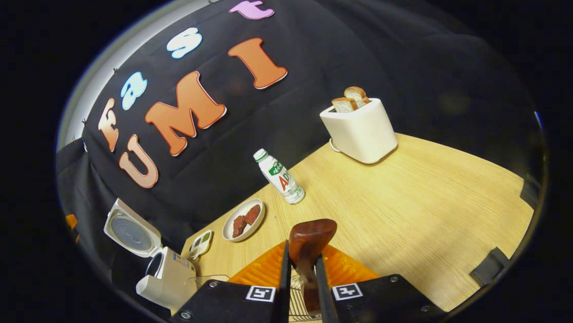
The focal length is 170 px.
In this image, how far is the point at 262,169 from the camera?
446 mm

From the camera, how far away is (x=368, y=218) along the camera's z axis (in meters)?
0.276

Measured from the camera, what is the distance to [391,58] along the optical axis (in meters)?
0.549

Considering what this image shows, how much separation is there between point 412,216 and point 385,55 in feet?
2.867

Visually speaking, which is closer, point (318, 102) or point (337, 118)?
point (337, 118)

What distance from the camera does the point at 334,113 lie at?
0.398m

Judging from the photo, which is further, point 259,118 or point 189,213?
point 189,213

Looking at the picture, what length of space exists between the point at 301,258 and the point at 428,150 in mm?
413

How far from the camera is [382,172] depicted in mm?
358

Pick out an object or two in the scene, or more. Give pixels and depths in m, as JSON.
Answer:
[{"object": "wooden spoon", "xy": [310, 243], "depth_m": 0.091}, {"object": "table", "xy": [419, 207], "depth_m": 0.213}]

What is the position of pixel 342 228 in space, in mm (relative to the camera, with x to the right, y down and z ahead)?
(114, 152, 296)

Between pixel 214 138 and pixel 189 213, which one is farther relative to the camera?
pixel 189 213

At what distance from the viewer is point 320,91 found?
70.7 cm

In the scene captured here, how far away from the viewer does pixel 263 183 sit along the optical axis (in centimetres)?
83.3

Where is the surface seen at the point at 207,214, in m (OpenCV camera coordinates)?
(-0.472, 0.346, 0.855)

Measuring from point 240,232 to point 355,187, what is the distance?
40.0cm

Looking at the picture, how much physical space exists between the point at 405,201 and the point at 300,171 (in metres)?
0.443

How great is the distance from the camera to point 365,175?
1.291 feet
